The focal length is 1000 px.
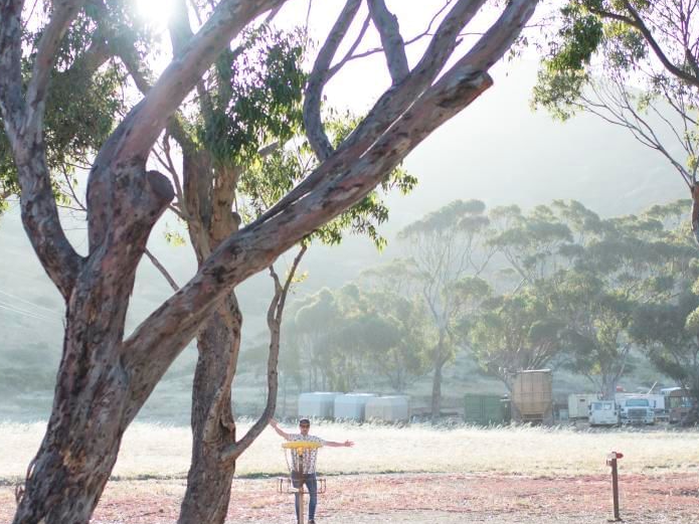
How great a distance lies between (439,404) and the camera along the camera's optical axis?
2346 inches

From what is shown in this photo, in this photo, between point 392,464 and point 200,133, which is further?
point 392,464

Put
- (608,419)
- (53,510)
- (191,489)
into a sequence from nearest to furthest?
(53,510) → (191,489) → (608,419)

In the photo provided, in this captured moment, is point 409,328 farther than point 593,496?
Yes

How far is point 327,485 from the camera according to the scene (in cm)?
2154

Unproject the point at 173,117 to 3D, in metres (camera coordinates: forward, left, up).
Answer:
(9.57, 1.69, 1.39)

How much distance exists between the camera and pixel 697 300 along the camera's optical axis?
2223 inches

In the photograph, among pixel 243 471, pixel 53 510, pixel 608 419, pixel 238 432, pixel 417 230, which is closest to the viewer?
pixel 53 510

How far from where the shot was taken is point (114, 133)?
21.7ft

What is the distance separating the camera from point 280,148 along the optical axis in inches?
433

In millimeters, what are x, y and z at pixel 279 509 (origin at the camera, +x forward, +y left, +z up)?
(16234, 1158, -4078)

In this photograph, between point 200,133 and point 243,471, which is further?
point 243,471

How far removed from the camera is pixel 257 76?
9.27 meters

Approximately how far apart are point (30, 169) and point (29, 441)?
97.3 feet

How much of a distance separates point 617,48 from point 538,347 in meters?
44.6

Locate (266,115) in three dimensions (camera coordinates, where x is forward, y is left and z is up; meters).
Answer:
(9.11, 0.76, 1.33)

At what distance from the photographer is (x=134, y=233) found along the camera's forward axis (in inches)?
243

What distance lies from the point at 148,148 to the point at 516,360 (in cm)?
5502

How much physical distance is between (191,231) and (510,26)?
12.9 feet

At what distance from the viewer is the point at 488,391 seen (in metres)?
76.1

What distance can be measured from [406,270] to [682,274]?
18405 millimetres

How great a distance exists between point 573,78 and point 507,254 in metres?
48.7

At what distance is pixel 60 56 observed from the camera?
29.7ft
